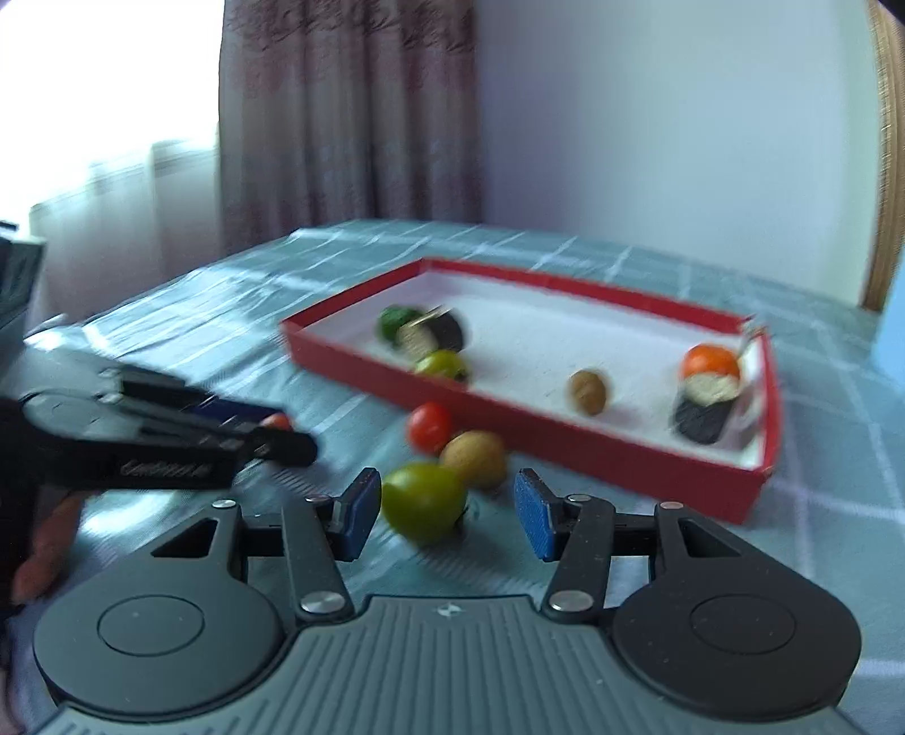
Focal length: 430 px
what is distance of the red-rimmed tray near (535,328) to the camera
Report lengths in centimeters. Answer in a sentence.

The z-distance from the camera to the red-rimmed tray near (535,328) is 33.7 centimetres.

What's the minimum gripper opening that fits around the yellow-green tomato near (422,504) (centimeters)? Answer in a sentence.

Edge to edge, the yellow-green tomato near (422,504) spans 3.1 centimetres.

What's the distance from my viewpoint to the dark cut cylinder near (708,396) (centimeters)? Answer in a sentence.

From the viewpoint of this photo, the dark cut cylinder near (708,396) is 19.4 centimetres away.

